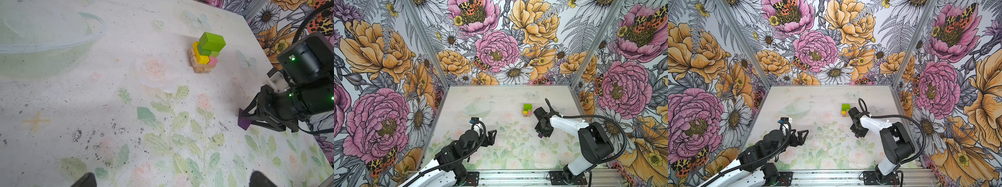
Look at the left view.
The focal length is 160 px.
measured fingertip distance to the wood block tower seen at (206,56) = 0.378 m
